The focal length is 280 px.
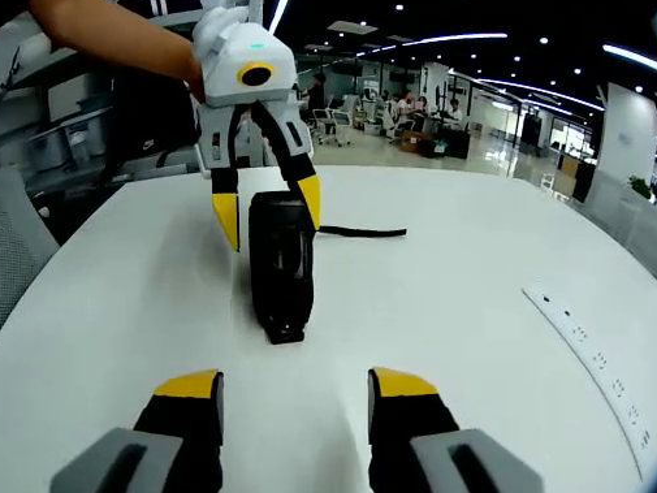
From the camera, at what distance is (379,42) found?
16.097 feet

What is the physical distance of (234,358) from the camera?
17.0 cm

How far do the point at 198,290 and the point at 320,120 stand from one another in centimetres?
462.6

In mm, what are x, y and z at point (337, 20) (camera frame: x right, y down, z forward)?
(324, -4467, 4102)

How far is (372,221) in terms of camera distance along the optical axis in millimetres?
361

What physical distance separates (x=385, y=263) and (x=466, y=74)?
678.0 cm

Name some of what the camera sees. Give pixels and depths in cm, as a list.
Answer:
- hook (285, 334): 18.4 cm

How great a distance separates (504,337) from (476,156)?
5623 millimetres

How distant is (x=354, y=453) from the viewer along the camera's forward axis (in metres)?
0.12

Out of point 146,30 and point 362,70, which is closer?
point 146,30

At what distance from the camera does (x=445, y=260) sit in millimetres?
295

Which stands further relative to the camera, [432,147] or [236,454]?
[432,147]

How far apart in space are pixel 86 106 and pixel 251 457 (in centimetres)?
165.0

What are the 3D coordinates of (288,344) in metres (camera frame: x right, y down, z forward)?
(-0.028, 0.070, 0.187)

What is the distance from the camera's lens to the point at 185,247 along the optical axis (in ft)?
0.91

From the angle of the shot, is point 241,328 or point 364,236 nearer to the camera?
point 241,328

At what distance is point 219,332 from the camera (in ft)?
0.61

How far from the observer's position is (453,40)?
4086mm
